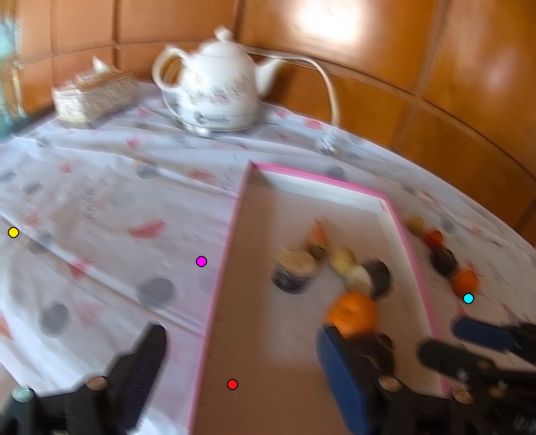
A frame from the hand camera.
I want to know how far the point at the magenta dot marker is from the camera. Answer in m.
0.233
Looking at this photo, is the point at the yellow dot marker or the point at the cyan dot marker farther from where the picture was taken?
point at the cyan dot marker
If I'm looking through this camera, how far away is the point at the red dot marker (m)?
0.152
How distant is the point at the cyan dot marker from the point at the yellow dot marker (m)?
0.574
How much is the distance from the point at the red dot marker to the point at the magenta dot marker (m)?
0.113
